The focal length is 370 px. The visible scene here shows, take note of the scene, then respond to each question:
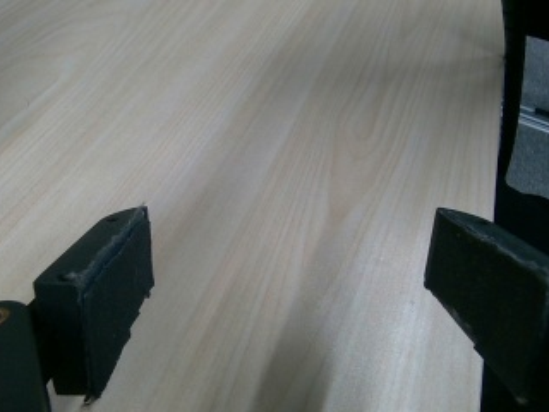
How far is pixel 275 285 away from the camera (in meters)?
0.148

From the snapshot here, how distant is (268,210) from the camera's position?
165 mm

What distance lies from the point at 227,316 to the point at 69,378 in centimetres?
7.7

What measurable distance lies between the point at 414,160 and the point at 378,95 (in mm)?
47

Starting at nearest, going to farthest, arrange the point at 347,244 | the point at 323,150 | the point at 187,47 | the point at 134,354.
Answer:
the point at 134,354 < the point at 347,244 < the point at 323,150 < the point at 187,47

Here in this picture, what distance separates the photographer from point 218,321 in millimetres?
138

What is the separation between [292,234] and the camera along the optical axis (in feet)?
0.527

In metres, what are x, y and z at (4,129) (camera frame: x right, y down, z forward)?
(-0.128, -0.036, 0.170)

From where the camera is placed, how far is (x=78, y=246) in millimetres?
73

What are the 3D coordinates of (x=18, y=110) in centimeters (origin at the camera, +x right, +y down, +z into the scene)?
(-12.6, -4.7, 17.6)

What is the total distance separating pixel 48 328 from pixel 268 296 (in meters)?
0.091

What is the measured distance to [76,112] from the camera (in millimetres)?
181

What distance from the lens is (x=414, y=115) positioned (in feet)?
0.687

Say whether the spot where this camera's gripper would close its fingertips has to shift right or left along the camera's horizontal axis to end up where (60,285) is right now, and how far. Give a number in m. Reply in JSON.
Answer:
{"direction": "left", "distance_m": 0.040}

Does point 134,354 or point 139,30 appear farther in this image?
point 139,30

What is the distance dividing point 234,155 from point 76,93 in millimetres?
90

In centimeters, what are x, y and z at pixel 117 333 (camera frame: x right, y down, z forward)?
(-3.2, 2.6, 7.5)

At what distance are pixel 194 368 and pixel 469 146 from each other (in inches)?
6.86

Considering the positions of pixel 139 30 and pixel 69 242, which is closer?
pixel 69 242

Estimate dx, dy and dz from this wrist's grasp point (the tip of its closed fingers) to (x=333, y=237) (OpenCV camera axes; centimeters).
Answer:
(2.1, 0.6, 4.9)

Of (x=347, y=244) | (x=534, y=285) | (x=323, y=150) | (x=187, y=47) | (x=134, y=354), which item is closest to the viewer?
(x=534, y=285)

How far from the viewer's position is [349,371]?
13.5cm

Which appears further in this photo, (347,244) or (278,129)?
(278,129)

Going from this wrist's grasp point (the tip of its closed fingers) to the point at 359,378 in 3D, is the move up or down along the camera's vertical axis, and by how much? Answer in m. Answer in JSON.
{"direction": "down", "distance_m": 0.054}

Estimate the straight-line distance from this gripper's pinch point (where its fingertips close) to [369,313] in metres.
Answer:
0.058

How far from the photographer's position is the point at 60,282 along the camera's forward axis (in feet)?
0.202

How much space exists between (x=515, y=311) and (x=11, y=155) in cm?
19.3
